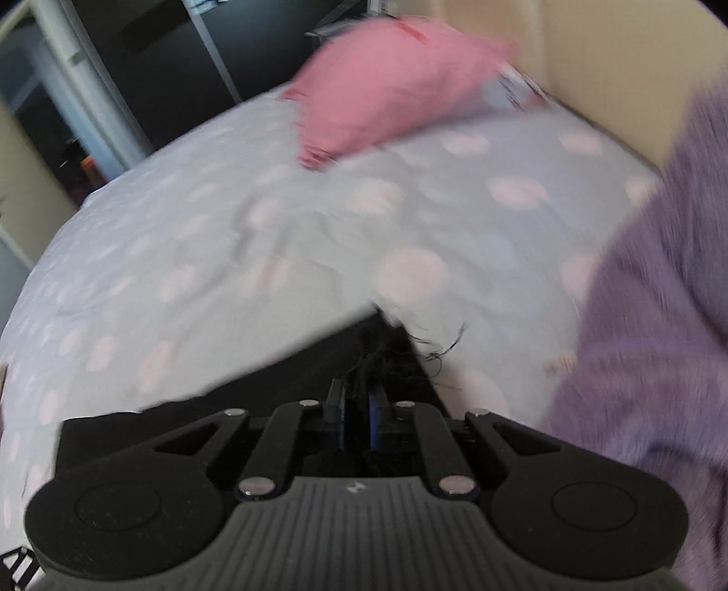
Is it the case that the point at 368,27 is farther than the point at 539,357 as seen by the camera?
Yes

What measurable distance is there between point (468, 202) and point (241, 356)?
31.6 cm

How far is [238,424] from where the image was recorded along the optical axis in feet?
0.27

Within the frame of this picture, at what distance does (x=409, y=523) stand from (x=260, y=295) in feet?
1.23

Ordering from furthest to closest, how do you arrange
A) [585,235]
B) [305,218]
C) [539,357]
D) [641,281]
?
[305,218]
[585,235]
[539,357]
[641,281]

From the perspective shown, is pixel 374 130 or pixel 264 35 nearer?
pixel 374 130

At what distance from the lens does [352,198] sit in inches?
18.05

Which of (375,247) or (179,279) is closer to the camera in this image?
(375,247)

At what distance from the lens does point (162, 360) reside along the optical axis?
1.250ft

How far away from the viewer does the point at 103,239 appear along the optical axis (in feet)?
2.48

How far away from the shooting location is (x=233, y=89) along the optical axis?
5.690ft

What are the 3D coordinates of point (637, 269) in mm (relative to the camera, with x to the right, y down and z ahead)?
(217, -28, 202)

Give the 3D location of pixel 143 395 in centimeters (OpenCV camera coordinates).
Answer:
(-27.4, 11.3, 35.6)

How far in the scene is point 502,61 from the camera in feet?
1.32

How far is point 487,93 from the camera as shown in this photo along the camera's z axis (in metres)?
0.49

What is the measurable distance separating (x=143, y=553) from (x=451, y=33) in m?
0.65

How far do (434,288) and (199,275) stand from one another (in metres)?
0.34

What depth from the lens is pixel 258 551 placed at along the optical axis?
0.04 m

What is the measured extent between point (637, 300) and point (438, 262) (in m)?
0.20

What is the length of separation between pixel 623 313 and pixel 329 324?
0.27 m

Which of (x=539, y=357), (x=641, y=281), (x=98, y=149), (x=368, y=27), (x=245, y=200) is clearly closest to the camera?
(x=641, y=281)

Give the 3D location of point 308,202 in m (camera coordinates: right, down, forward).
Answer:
(-0.078, -0.152, 0.484)

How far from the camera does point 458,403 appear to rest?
0.828 ft
